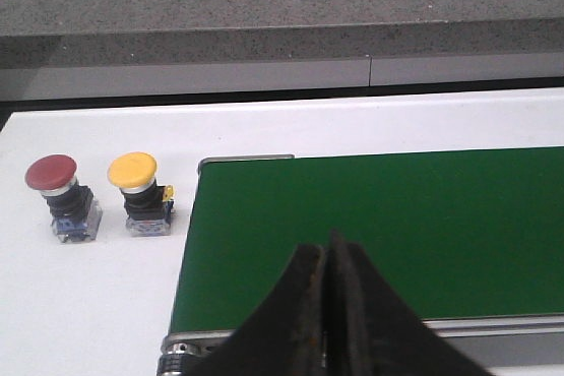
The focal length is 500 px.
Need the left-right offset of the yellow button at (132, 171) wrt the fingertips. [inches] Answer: left: 5.9 inches
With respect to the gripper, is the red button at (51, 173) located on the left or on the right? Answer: left
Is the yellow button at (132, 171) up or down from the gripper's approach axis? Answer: down
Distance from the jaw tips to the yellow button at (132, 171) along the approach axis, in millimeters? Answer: about 278 millimeters
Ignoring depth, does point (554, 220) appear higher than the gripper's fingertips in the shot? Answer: yes
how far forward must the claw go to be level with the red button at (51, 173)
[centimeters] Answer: about 27.7 centimeters
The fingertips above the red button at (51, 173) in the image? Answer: no
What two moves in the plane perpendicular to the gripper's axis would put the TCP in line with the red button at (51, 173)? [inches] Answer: left: 8.4 inches; down: 3.0 inches
